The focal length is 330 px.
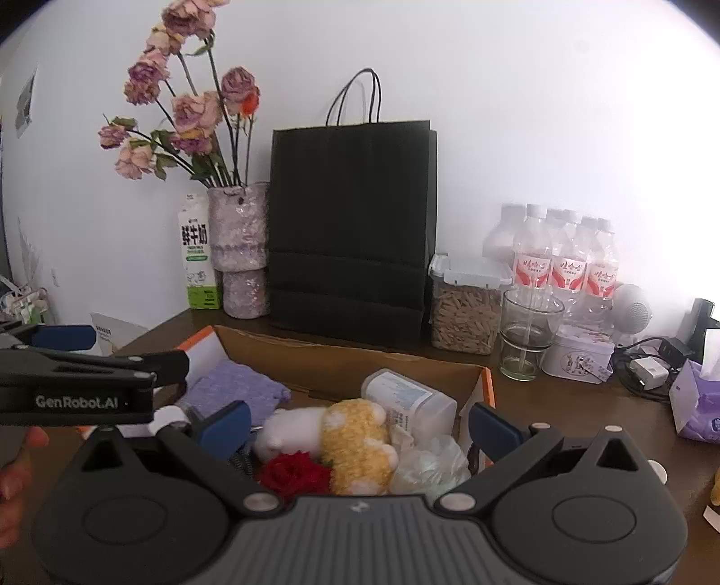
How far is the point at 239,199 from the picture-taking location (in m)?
0.488

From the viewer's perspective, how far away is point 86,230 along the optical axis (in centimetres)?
84.8

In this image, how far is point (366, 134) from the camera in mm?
409

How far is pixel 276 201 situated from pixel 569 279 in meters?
0.470

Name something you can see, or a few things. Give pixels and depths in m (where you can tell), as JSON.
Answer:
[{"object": "small white cap", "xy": [657, 470]}, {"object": "yellow plush", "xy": [357, 439], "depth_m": 0.247}, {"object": "red rose", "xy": [295, 472], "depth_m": 0.222}]

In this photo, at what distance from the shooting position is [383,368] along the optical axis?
0.345m

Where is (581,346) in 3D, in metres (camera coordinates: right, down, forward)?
(0.307, 0.030, 0.392)

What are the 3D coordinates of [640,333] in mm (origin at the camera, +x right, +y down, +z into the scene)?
(484, 14, 429)

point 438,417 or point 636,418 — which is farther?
point 636,418

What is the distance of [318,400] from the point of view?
380 mm

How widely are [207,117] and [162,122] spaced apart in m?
0.397

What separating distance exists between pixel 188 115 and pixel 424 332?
481 millimetres

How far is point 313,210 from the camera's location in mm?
475

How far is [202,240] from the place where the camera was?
0.577 meters

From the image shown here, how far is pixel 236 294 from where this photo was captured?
1.899 ft

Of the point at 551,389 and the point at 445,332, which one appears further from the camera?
the point at 445,332

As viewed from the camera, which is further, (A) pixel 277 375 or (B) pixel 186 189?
(B) pixel 186 189
